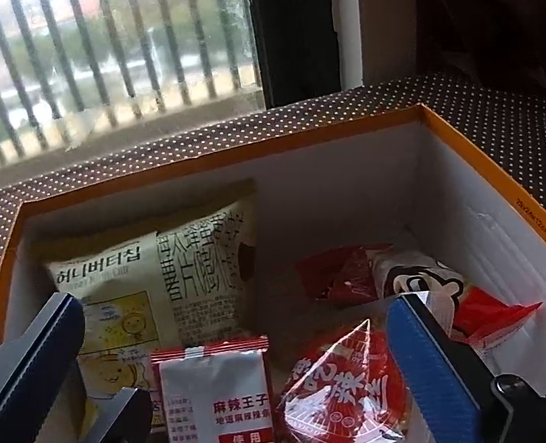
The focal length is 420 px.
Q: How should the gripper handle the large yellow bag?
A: Pinch it gently, without crushing it.
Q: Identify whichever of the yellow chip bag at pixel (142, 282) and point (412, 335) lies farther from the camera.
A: The yellow chip bag at pixel (142, 282)
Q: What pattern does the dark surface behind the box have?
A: It is covered with small, light-coloured dots.
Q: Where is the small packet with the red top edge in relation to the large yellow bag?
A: It is in front of the yellow bag, towards its lower right.
